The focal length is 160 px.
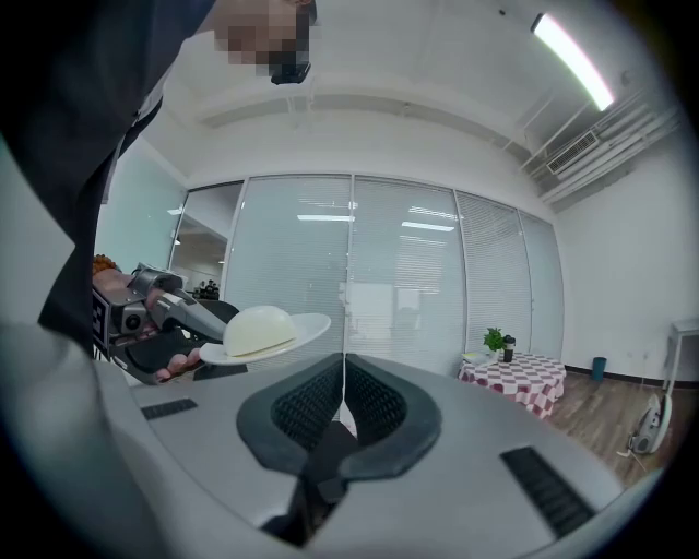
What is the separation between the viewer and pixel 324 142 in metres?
1.49

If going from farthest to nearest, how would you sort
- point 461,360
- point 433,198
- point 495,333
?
1. point 433,198
2. point 461,360
3. point 495,333

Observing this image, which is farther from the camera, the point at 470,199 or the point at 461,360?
the point at 470,199

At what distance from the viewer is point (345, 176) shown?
1.43m

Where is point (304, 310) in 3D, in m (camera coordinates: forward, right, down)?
(1.252, -0.339, 0.262)

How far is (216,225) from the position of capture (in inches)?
62.84

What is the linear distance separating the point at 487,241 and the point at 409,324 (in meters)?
1.22

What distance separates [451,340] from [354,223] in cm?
133.0

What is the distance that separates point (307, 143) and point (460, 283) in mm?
2097

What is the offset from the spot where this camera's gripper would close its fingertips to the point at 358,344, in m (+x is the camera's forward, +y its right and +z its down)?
(1.132, 0.093, 0.475)

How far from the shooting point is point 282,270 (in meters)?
1.29

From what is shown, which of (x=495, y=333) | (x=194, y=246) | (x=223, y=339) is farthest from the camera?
(x=194, y=246)

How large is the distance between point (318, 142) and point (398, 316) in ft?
6.30

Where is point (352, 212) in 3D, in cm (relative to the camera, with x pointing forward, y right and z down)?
(138.2, 3.9, -56.1)

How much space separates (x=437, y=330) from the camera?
1.27 m

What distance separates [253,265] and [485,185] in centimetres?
263.1

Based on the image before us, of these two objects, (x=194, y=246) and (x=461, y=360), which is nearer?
(x=461, y=360)

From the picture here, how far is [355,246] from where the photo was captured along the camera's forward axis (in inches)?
52.97

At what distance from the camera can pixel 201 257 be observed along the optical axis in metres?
1.69

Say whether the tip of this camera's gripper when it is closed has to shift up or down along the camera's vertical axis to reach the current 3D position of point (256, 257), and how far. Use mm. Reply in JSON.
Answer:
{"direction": "up", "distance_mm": 222}

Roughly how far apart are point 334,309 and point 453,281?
1073 millimetres

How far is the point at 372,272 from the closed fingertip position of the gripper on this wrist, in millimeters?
1236

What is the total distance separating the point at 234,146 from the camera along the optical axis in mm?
1468

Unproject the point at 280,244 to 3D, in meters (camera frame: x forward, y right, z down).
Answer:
(1.319, -0.566, -0.277)

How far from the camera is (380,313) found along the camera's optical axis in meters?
1.28

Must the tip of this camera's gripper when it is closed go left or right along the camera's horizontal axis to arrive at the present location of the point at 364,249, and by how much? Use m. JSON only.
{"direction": "right", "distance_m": 0.142}

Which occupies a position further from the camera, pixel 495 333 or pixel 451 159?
pixel 451 159
